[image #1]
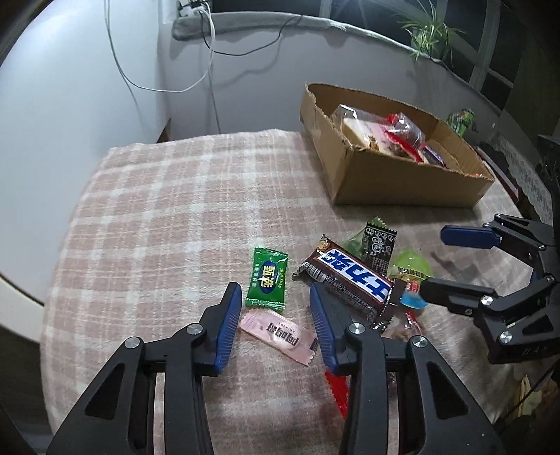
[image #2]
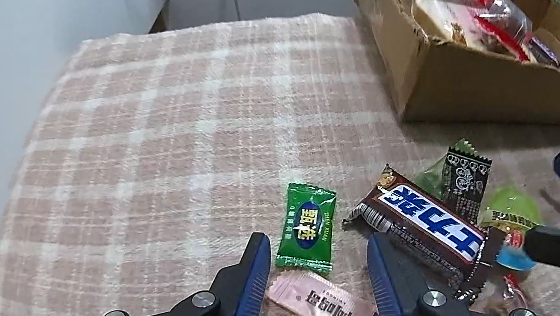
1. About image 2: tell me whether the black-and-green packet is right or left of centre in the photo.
Right
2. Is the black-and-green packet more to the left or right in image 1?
Right
